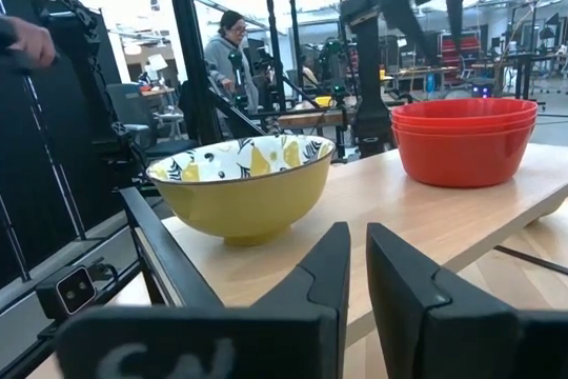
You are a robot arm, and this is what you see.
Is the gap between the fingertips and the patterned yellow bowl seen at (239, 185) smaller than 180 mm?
Yes

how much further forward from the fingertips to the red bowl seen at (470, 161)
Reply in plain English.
That'd be 159 mm.

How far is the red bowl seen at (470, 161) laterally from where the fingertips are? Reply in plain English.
Approximately 101 mm right.

